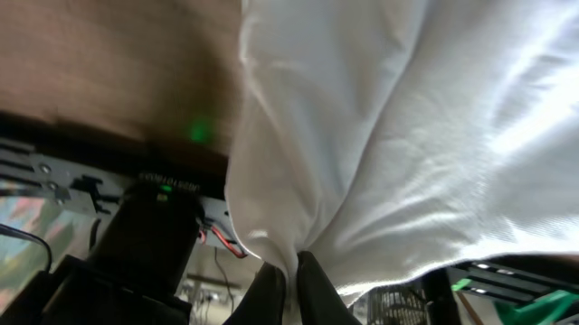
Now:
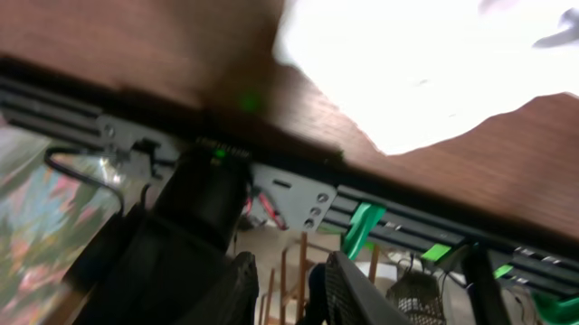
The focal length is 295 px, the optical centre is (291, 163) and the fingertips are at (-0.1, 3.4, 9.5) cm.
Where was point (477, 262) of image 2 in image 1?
[436, 280]
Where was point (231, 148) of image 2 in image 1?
[177, 182]
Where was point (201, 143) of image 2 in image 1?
[145, 178]
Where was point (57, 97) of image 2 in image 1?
out of view
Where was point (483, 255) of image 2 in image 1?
[442, 272]
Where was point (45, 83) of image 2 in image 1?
out of view
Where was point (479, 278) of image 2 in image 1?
[437, 297]
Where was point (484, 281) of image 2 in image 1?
[441, 299]
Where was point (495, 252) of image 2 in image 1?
[452, 269]
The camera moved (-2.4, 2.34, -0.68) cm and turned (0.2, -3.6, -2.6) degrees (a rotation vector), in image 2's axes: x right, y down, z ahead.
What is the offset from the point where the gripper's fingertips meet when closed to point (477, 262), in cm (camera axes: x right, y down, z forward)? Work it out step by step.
Match in image 1: (436, 280)
Lens distortion: small
Corrected for the turn = (436, 280) rotated by (-0.2, 3.6, 2.6) degrees = (454, 292)
Parallax in y = 292 − 262 = 30 px
Pixels from centre = 292 − 163 = 129 px
Depth = (focal length × move down − pixels from centre × move ahead) ÷ parallax = (295 × 2.34 − 129 × (-0.68)) ÷ 30 = (690.3 − (-87.72)) ÷ 30 = 778.02 ÷ 30 = 25.9 cm
Right of the camera ≈ 16.6 cm
Down from the camera ≈ 8.8 cm
Offset = (right, down, depth) − fingertips = (16.6, 8.8, 25.9) − (-0.1, 3.4, 9.5) = (16.7, 5.4, 16.4) cm
Would the fingertips close on that exact spot? no
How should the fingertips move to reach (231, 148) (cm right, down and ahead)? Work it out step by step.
Match in image 1: (177, 182)
Lens distortion: small
Corrected for the turn = (177, 182) rotated by (-0.2, 3.6, 2.6) degrees = (197, 178)
Parallax in x = 197 − 231 = -34 px
Pixels from centre = 197 − 291 = -94 px
Depth = (focal length × move right − pixels from centre × move ahead) ÷ parallax = (295 × (-2.4) − (-94) × (-0.68)) ÷ (-34) = (-708 − 63.92) ÷ (-34) = -771.92 ÷ (-34) = 22.7 cm
Right of the camera = (x − centre x) × depth ÷ focal length = (231 − 291) × 22.7 ÷ 295 = -4.6 cm
Down from the camera = (y − centre y) × depth ÷ focal length = (148 − 163) × 22.7 ÷ 295 = -1.2 cm
Offset = (right, down, depth) − fingertips = (-4.6, -1.2, 22.7) − (-0.1, 3.4, 9.5) = (-4.5, -4.6, 13.2) cm
Would the fingertips close on that exact spot? no
